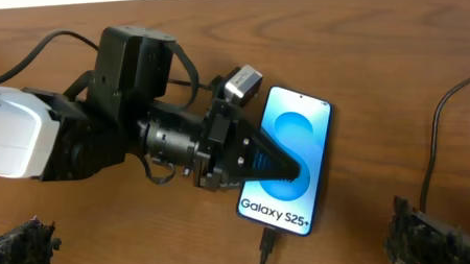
camera-to-phone at (276, 201) distance: 33.3 centimetres
L/R of the phone at (276, 201) w.r.t. gripper: Right
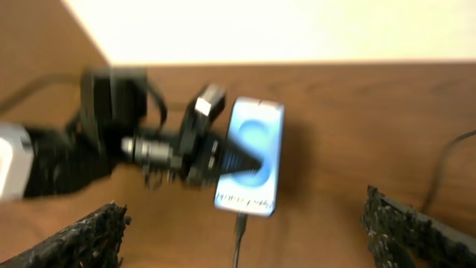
camera-to-phone at (247, 189) distance: 29.9 centimetres
L/R of the phone at (247, 189) w.r.t. gripper: Right
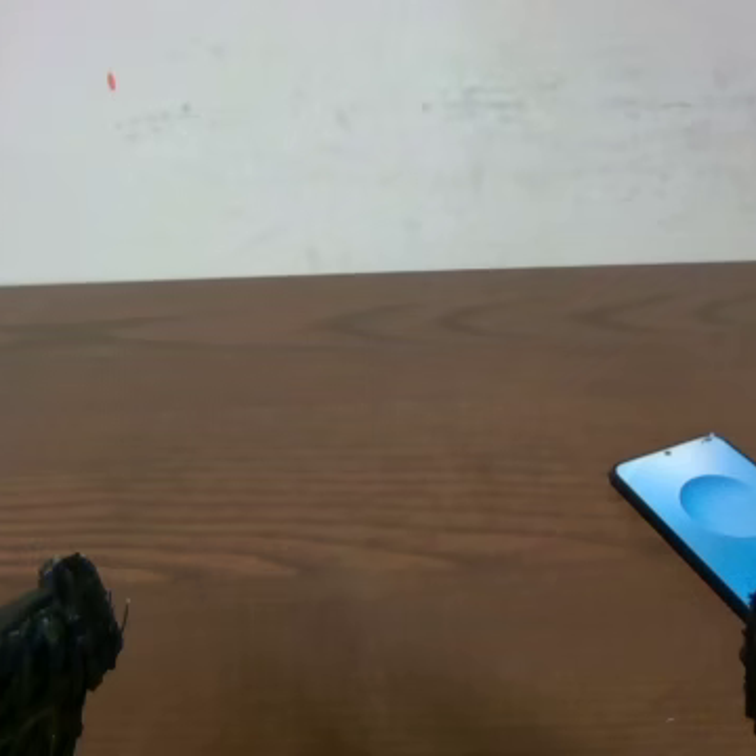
camera-to-phone at (727, 515) distance: 33.4 centimetres
L/R of the phone at (727, 515) w.r.t. gripper: Right
